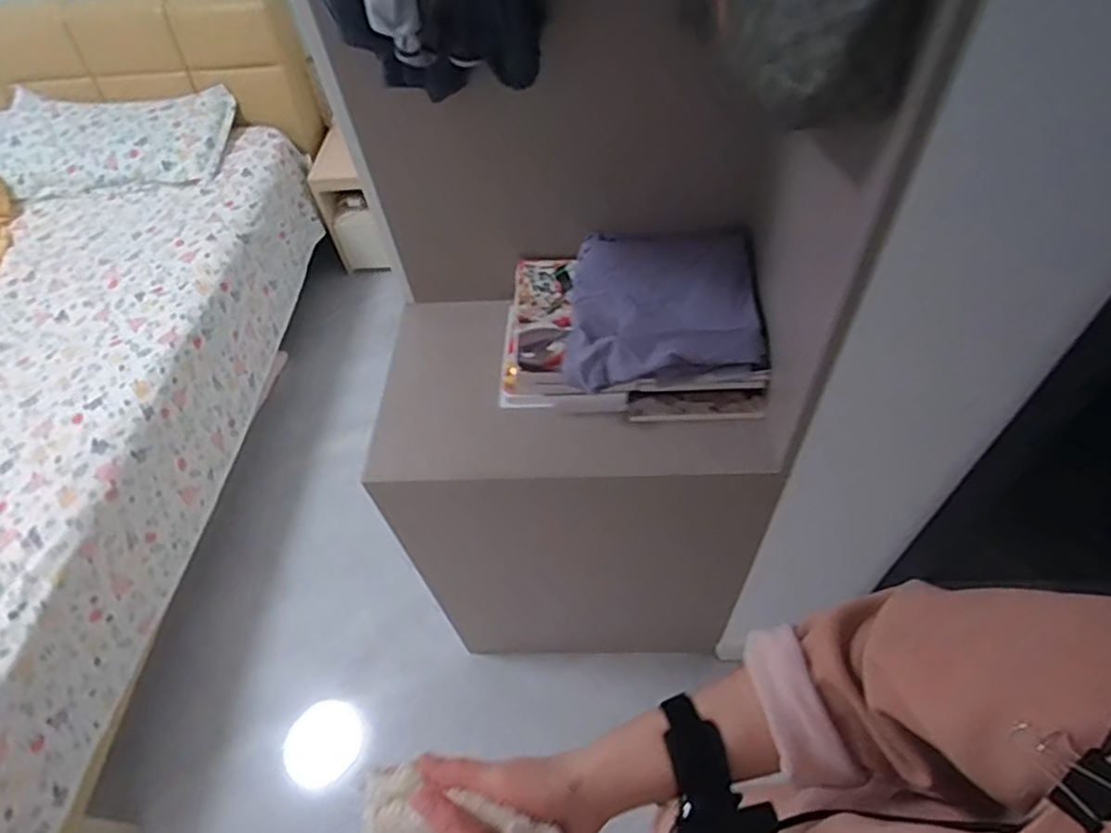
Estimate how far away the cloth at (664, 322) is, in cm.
87.3
